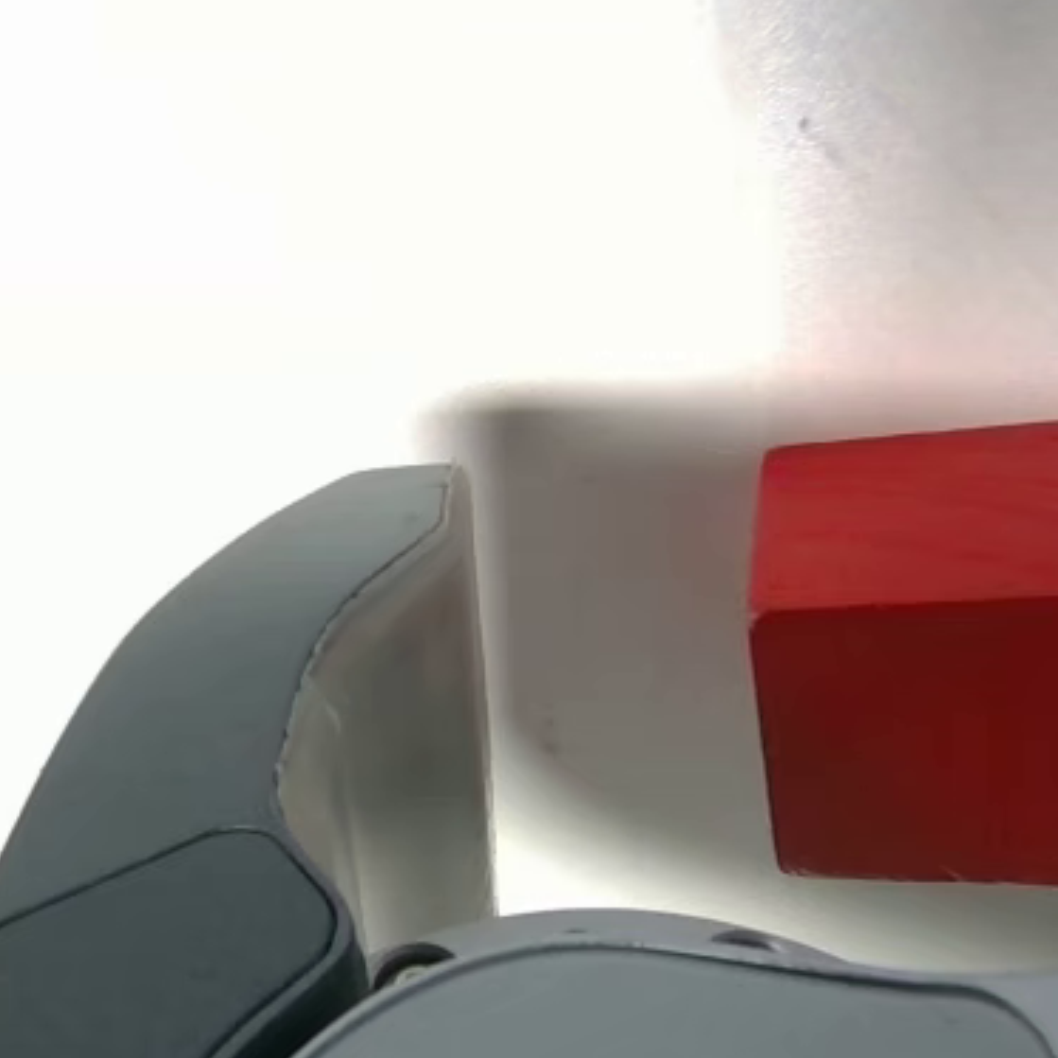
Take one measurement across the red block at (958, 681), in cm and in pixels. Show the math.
Actual size ≈ 5.4 cm
Opposite edges: (958, 432), (958, 877)
Size in the image = 877 - 432 = 445 px
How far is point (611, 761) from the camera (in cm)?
18.7
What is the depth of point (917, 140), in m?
0.125
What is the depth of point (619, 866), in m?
0.199
